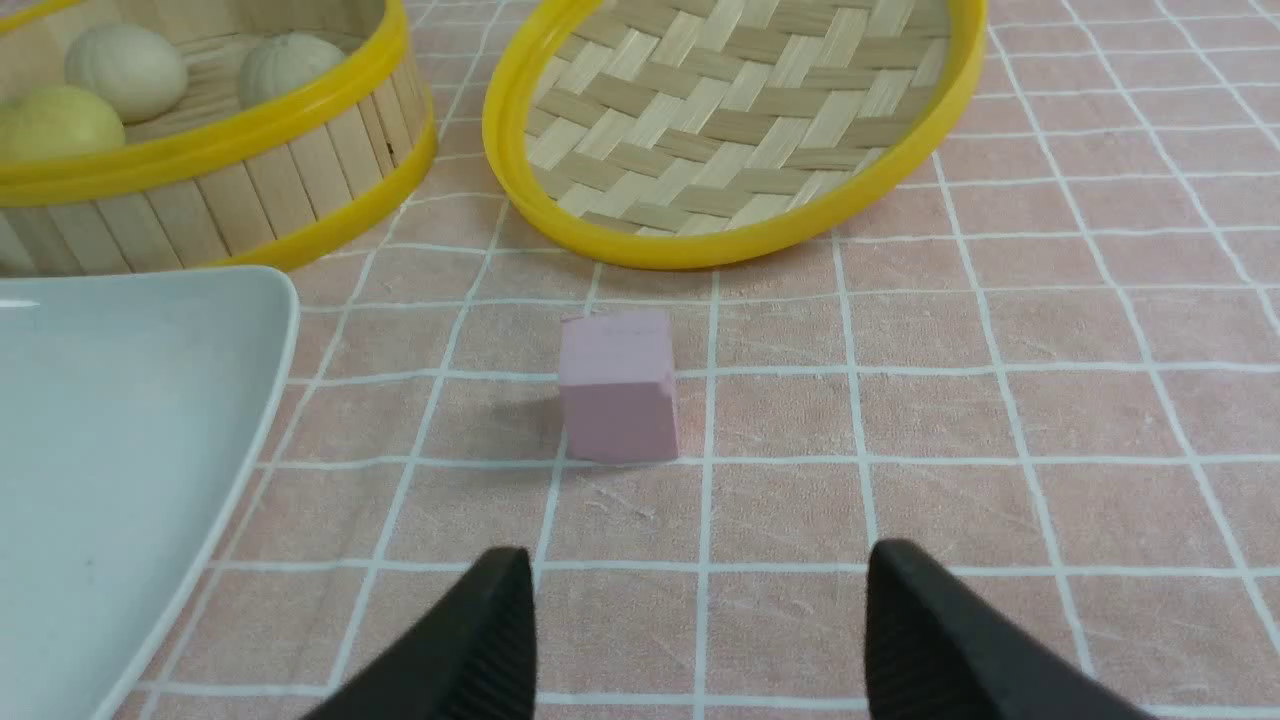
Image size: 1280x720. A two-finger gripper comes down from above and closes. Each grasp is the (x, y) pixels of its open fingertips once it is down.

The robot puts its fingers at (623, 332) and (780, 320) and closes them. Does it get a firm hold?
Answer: No

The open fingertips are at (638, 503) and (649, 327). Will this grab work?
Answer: Yes

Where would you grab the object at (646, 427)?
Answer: [[539, 414], [710, 401]]

